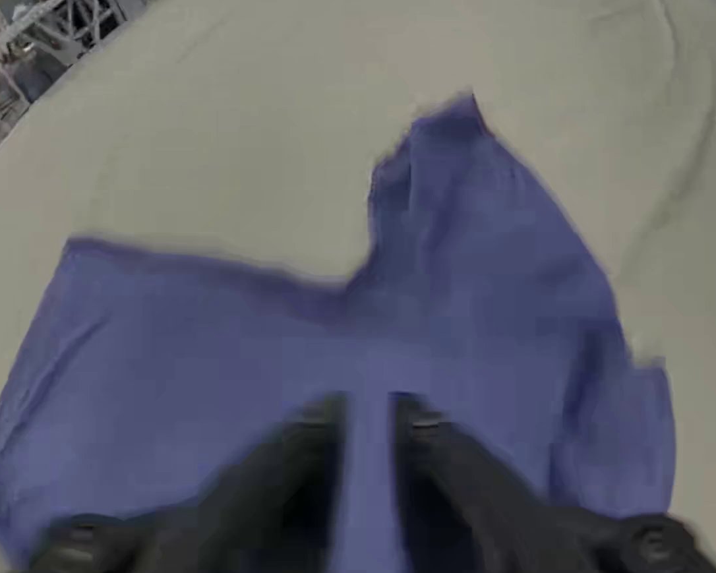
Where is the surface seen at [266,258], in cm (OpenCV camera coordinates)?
(-7.9, -2.3, 31.9)

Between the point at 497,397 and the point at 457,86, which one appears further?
the point at 457,86

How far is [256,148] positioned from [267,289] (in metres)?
0.186

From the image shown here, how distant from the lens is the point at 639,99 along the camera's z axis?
32.8cm

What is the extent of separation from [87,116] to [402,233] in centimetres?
70.3

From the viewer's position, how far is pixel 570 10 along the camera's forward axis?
1.478 feet

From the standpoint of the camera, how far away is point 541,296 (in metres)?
0.178

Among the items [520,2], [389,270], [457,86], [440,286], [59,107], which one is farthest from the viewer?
[59,107]

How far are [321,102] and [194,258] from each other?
0.788 ft

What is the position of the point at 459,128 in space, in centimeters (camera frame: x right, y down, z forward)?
(10.2, -15.6, 34.1)

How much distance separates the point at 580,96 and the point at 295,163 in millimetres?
337

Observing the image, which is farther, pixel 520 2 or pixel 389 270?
pixel 520 2

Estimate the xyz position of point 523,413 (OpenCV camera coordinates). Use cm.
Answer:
(7.5, 6.0, 15.7)

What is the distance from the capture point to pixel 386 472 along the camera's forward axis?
15.9 cm

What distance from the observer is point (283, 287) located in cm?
30.1

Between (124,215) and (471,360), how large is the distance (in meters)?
0.411

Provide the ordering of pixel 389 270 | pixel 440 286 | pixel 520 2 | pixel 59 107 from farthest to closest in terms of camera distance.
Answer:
pixel 59 107
pixel 520 2
pixel 389 270
pixel 440 286

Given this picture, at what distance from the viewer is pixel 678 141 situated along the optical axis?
29.0 cm

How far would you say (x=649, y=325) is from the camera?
22.6 centimetres

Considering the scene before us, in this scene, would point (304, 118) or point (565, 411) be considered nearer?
point (565, 411)

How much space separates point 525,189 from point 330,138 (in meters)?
0.209

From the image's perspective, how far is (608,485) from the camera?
0.132 meters

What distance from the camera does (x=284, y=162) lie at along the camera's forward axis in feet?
1.225
